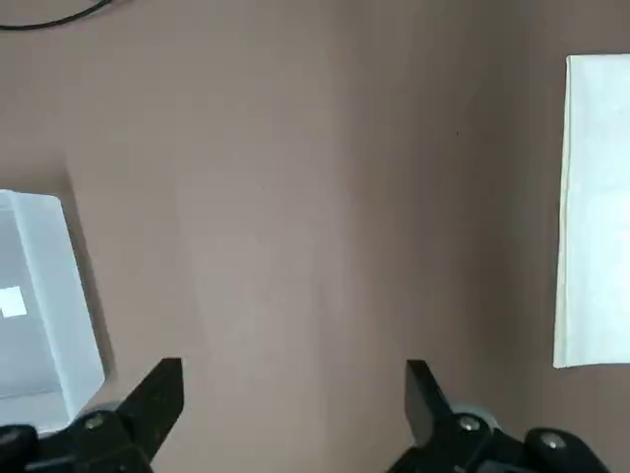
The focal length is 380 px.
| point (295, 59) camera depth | 54.3 cm. |
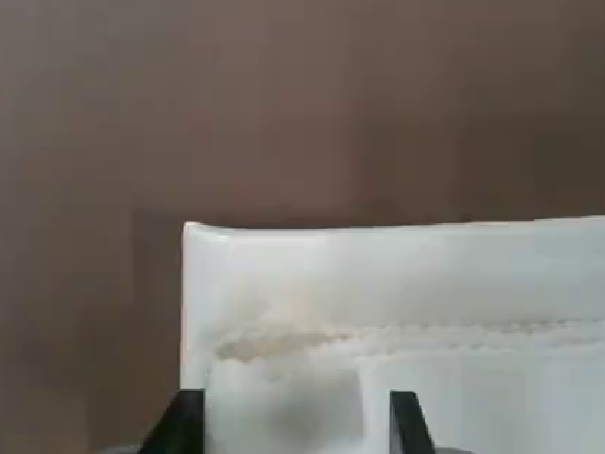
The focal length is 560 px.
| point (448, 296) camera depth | 16.4 cm. |
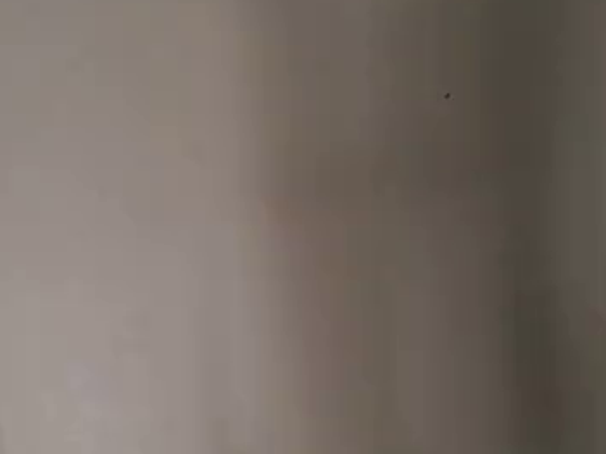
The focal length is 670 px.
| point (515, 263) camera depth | 60.6 cm. |
